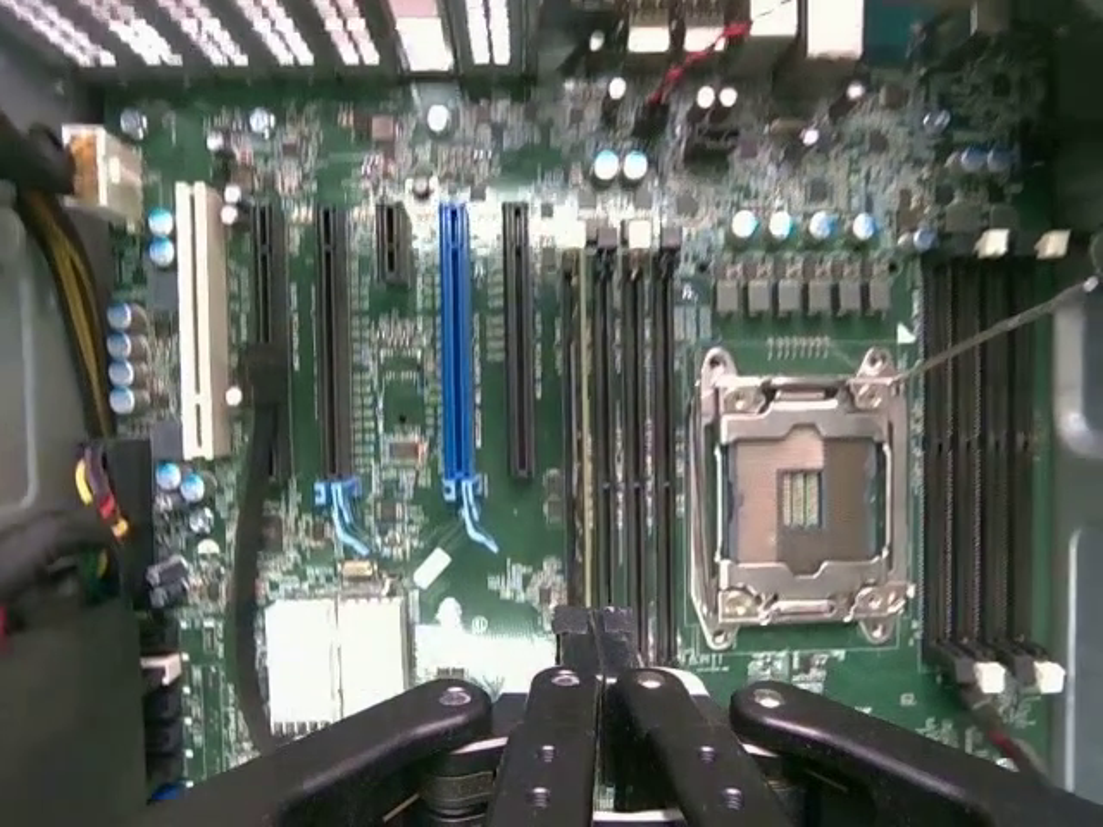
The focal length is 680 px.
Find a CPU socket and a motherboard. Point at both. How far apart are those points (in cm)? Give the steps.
CPU socket: at (795, 469), depth ≈ 23.2 cm
Motherboard: at (607, 319), depth ≈ 22.9 cm
Gap across the image ≈ 8.2 cm
Depth gap = 23.2 − 22.9 = 0.3 cm
Total distance = √(gap across the image² + depth gap²) = √(8.2² + 0.3²) = 8.2 cm
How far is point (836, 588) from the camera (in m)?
0.232
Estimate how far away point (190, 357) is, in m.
0.212
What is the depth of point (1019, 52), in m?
0.235
